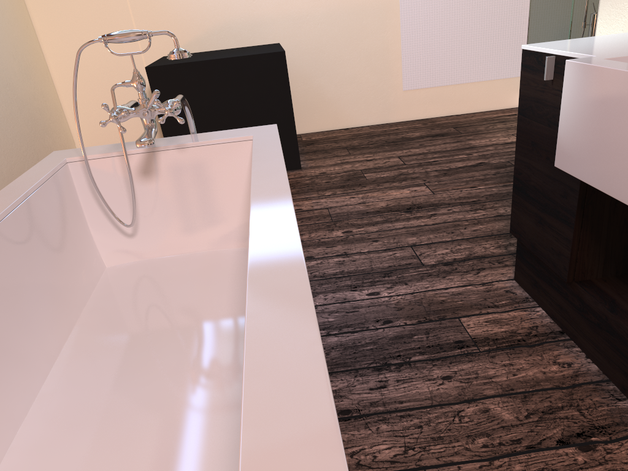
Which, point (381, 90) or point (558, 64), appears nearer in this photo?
point (558, 64)

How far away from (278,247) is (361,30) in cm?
396

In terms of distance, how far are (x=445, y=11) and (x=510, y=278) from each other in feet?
10.3

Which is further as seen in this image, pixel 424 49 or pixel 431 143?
pixel 424 49

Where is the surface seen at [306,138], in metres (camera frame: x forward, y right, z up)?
(4.58, -0.06, 1.00)

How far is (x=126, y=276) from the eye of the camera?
1.79 m

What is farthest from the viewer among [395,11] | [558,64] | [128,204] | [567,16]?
[395,11]

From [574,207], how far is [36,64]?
406 centimetres

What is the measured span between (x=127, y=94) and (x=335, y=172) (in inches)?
80.3

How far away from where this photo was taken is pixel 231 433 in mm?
1096

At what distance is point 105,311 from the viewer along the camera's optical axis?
1591 mm

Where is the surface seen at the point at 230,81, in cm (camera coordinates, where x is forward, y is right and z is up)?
(346, -53, 112)

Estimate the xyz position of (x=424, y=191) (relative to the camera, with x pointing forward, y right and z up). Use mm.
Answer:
(3102, 632, 374)

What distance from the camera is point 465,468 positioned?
1332 millimetres

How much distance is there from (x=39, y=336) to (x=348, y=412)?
33.2 inches

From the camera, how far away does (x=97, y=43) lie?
429 centimetres

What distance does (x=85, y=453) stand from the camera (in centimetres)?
109

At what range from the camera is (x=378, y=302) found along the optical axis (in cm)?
205

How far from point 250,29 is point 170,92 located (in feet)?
4.16

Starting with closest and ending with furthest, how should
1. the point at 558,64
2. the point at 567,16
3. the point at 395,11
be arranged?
1. the point at 558,64
2. the point at 567,16
3. the point at 395,11

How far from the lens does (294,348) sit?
688mm

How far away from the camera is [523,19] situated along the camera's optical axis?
4528 millimetres

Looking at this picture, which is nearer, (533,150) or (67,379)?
(67,379)
